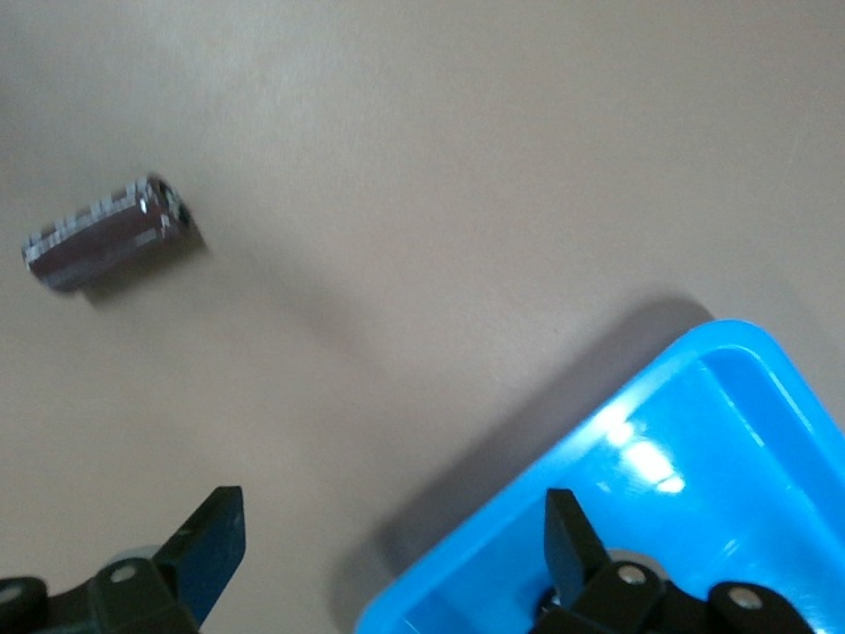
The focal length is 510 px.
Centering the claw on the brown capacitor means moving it 11 cm to the left and 10 cm up.
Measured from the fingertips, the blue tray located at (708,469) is 21 cm away.
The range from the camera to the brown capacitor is 22 cm.
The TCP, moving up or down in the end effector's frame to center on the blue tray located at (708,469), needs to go 3 cm down.
